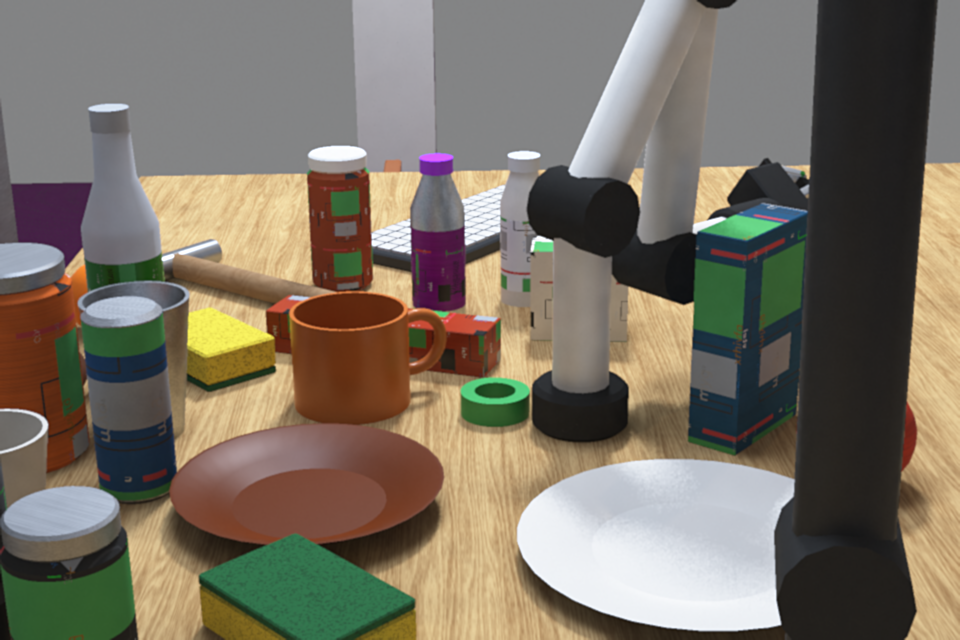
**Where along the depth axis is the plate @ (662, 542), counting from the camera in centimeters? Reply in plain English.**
Its depth is about 89.5 cm.

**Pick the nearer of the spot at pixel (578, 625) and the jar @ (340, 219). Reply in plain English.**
The spot at pixel (578, 625).

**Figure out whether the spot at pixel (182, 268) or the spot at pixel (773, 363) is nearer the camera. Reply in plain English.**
That would be the spot at pixel (773, 363).

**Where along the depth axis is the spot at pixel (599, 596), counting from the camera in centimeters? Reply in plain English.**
The camera is 81.9 cm from the spot at pixel (599, 596).

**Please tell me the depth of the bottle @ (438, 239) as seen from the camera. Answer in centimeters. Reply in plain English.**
125.6 cm from the camera.

